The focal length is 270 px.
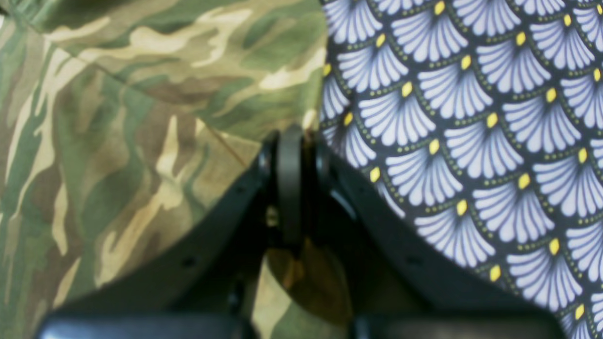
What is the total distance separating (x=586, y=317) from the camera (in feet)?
0.325

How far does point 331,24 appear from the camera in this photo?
0.126 m

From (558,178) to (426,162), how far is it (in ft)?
0.171

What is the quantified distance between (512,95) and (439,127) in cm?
3.3

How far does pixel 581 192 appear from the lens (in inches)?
4.11

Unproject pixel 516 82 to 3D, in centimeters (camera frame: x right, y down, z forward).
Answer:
(9.1, -3.7, 11.1)

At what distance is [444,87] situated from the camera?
0.374 feet

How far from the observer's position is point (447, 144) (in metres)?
0.111

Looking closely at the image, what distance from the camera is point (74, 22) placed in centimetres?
14.2

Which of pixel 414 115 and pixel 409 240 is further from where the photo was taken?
pixel 414 115

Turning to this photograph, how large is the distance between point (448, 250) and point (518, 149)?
5.0 cm

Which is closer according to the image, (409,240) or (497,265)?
(409,240)

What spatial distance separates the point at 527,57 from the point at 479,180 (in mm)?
57

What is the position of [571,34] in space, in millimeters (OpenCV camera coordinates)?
(115, -58, 111)

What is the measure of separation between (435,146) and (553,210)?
52mm

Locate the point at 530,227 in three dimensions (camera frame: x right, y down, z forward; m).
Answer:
(0.091, 0.023, 0.105)

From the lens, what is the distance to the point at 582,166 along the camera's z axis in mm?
105

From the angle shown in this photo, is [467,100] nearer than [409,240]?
No

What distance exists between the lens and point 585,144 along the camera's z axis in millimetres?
106

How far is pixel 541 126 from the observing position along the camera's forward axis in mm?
108

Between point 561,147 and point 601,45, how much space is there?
0.049m
